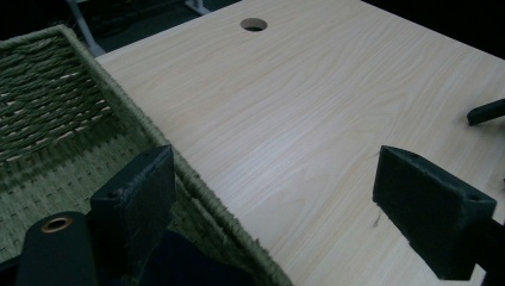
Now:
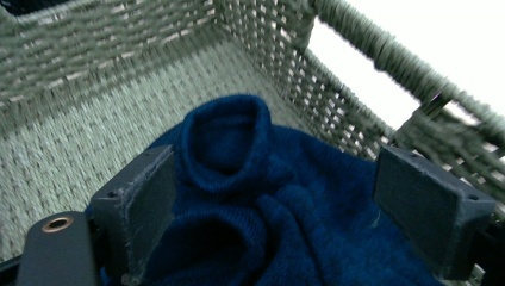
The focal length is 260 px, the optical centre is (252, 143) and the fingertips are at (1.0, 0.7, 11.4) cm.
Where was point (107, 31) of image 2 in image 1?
out of view
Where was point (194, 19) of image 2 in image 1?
[88, 117]
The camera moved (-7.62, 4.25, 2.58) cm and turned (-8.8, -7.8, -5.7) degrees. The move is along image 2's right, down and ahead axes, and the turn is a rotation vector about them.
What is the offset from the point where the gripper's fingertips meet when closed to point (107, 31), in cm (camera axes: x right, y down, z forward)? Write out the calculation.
Match in image 1: out of view, so can't triangulate
Depth ≈ 24.2 cm
Right of the camera ≈ -13.7 cm
Down from the camera ≈ -10.5 cm
Offset = (right, down, depth) - fingertips = (-13.7, -10.5, 24.2) - (1.0, 0.7, 11.4) = (-14.7, -11.2, 12.8) cm
Between the fingers? no
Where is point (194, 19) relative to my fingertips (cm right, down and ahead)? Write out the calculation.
Match in image 1: (88, 117)
Lens distortion: small
Corrected for the turn = (88, 117) rotated by (8.8, 7.8, 5.7) degrees = (135, 65)
Disparity in x = 135 - 194 = -59 px
Pixels from centre = 135 - 252 = -117 px
Depth = (focal length × move right - pixels from centre × move ahead) / disparity = (260 × (-7.62) - (-117) × 2.58) / (-59) = (-1981.2 - (-301.86)) / (-59) = -1679.34 / (-59) = 28.5 cm
Right of the camera = (x - centre x) × depth / focal length = (194 - 252) × 28.5 / 260 = -6.4 cm
Down from the camera = (y - centre y) × depth / focal length = (19 - 143) × 28.5 / 260 = -13.6 cm
Offset = (right, down, depth) - fingertips = (-6.4, -13.6, 28.5) - (1.0, 0.7, 11.4) = (-7.4, -14.3, 17.1) cm
Between the fingers? no
